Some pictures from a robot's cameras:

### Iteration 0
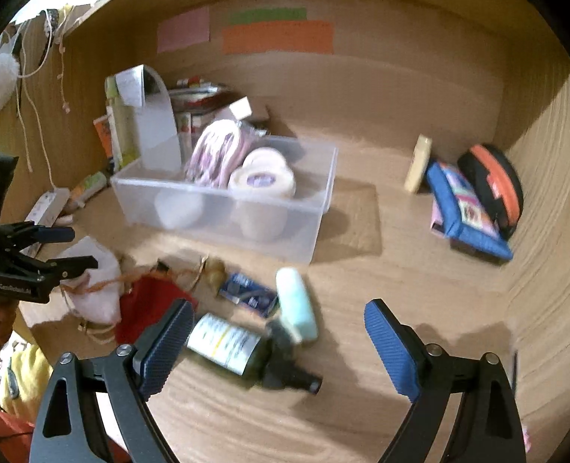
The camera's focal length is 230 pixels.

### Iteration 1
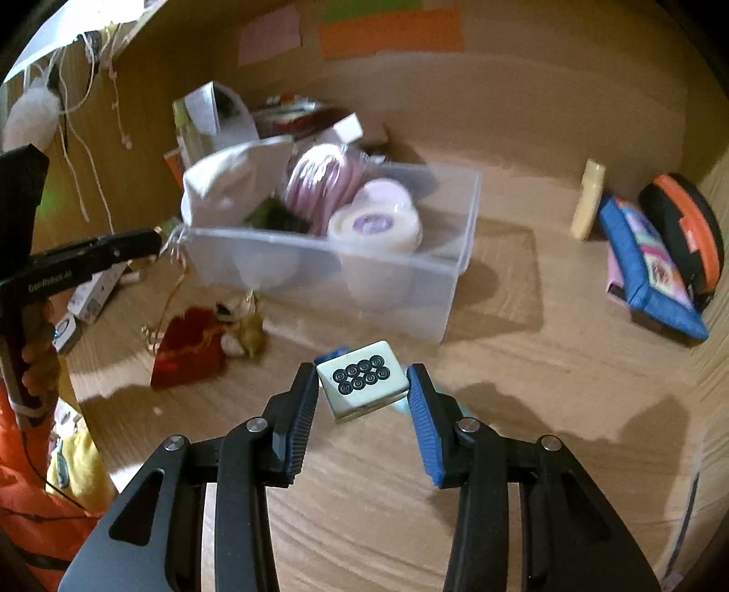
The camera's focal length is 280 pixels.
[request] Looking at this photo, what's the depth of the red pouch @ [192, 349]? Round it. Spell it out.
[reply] twenty centimetres
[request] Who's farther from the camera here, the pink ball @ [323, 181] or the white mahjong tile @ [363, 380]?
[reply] the pink ball
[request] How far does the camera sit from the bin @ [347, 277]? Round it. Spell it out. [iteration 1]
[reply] eighteen centimetres
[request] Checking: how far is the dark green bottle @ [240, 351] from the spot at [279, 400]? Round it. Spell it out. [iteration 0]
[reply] six centimetres
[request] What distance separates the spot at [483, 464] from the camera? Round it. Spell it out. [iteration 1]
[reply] six centimetres
